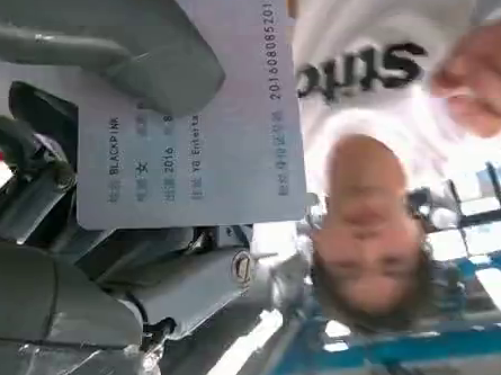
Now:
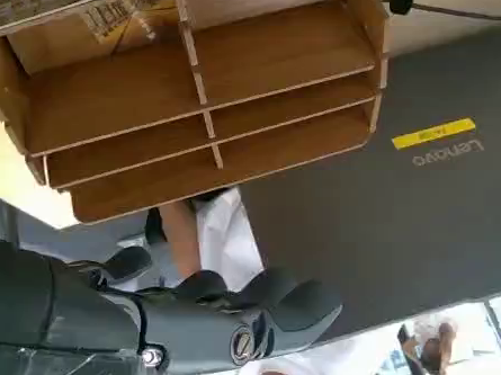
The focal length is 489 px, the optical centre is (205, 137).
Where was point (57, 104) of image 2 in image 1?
out of view
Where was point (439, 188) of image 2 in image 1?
out of view
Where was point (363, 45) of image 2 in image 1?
out of view
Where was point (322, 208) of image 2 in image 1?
out of view
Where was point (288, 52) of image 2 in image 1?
out of view
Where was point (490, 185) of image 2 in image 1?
out of view
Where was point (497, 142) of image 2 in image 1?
out of view
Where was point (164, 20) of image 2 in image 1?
out of view
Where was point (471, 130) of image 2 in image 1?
out of view
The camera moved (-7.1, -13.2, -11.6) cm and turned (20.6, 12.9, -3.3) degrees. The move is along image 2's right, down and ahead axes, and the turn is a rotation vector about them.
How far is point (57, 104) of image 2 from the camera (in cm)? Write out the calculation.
In image 1: out of view, so can't triangulate
Depth ≈ 27.1 cm
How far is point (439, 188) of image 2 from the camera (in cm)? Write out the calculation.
In image 1: out of view, so can't triangulate
Depth ≈ 38.6 cm
